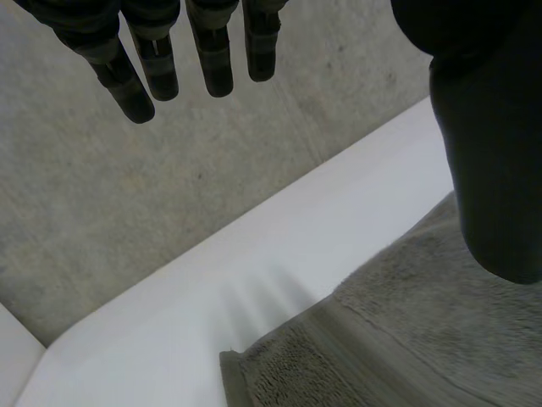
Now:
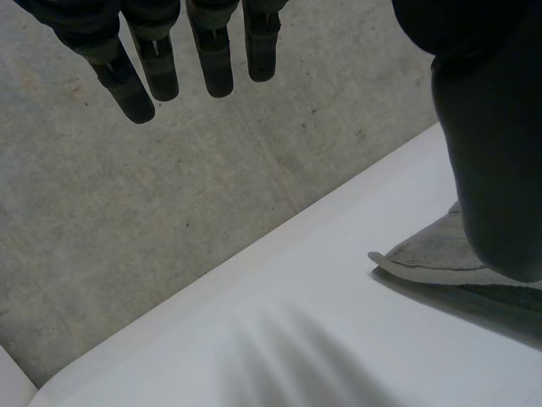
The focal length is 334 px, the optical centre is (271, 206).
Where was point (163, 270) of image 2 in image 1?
[173, 226]
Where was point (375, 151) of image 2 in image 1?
[404, 98]
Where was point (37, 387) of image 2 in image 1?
[45, 346]
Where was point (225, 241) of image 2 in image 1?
[241, 194]
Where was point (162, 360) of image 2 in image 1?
[187, 327]
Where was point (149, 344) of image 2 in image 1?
[168, 307]
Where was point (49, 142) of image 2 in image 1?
[37, 76]
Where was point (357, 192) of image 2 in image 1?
[391, 143]
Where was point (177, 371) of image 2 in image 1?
[210, 341]
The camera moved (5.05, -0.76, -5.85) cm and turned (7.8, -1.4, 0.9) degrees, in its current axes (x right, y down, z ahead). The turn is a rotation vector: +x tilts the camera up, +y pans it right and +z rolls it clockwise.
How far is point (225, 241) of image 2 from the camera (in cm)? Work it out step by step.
Match in image 1: (241, 194)
Lens distortion: small
Without the rotation = (241, 194) rotated by (-7.8, 1.4, -0.9) degrees = (249, 240)
Parallax in x = 249 - 225 = 24 px
Pixels from centre = 249 - 271 = -22 px
Depth = (focal length * move right - pixels from centre * move ahead) / parallax = (334 * 5.05 - (-22) * (-5.85)) / 24 = (1686.7 - 128.7) / 24 = 1558 / 24 = 64.9 cm
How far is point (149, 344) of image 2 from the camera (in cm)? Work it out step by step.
Match in image 1: (168, 307)
Lens distortion: small
Without the rotation = (168, 307) rotated by (-7.8, 1.4, -0.9) degrees = (174, 360)
Parallax in x = 174 - 149 = 25 px
Pixels from centre = 174 - 271 = -97 px
Depth = (focal length * move right - pixels from centre * move ahead) / parallax = (334 * 5.05 - (-97) * (-5.85)) / 25 = (1686.7 - 567.45) / 25 = 1119.25 / 25 = 44.8 cm
